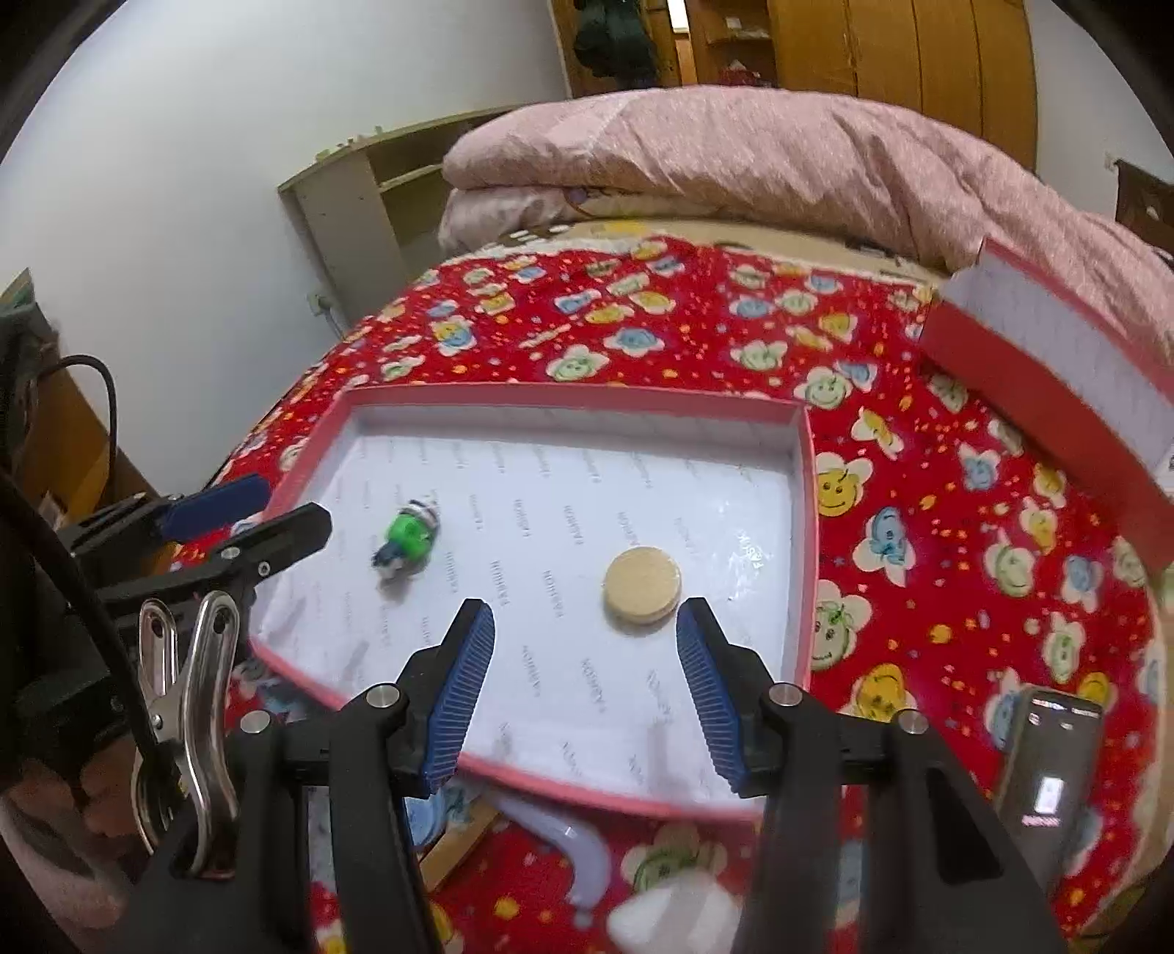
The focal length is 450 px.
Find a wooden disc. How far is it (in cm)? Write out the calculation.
Pixel: (642, 587)
Endpoints: (602, 590), (681, 590)
Apparent span = 681 - 602 = 79 px
Physical span ≈ 3.2 cm
Distance = focal length · physical span / apparent span = 450 · 3.2 / 79 = 18.2 cm
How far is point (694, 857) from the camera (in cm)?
12.5
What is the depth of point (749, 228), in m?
0.51
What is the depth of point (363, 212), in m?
1.01
